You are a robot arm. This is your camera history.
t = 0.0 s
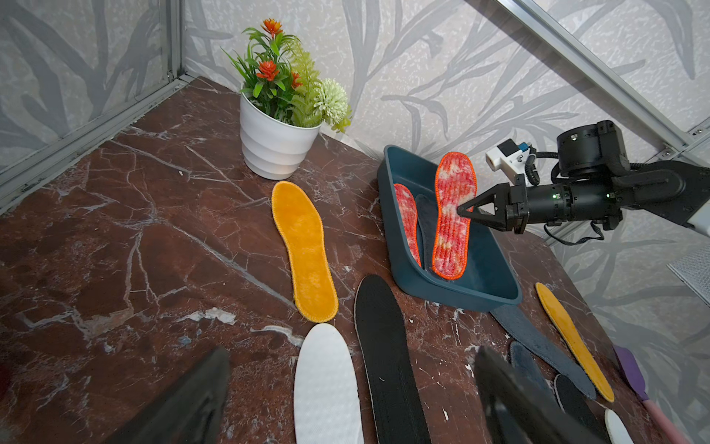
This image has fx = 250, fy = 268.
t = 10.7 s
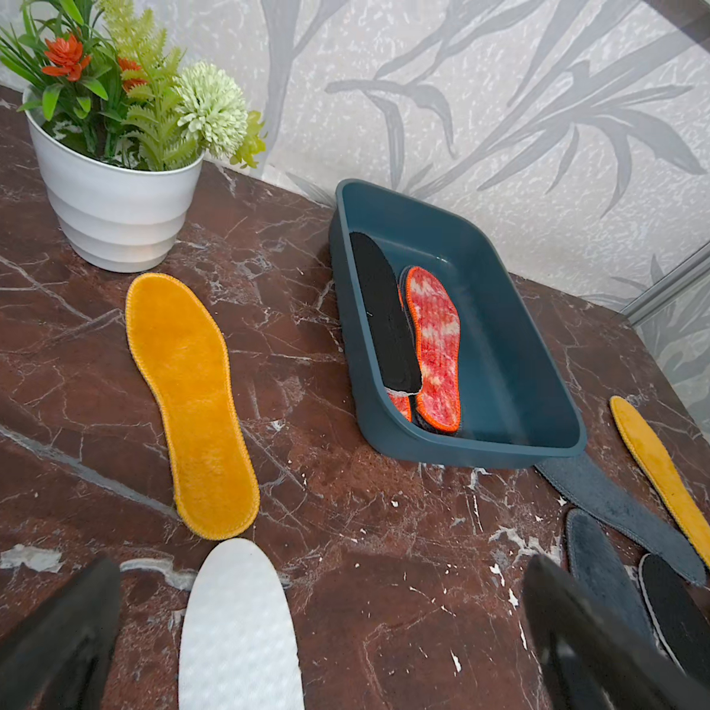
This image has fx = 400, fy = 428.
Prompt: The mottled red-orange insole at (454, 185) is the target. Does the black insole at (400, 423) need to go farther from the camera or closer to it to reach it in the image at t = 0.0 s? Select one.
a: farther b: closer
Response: a

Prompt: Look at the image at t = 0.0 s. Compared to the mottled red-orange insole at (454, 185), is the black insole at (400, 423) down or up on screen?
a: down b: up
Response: a

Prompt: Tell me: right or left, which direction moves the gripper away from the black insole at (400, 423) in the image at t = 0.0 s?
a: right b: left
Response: b

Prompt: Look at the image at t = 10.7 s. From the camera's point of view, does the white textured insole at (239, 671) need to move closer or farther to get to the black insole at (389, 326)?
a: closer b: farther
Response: b

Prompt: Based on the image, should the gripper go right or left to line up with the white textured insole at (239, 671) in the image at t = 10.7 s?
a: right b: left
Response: b

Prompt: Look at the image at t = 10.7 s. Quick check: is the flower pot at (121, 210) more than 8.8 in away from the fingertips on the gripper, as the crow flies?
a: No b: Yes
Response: b

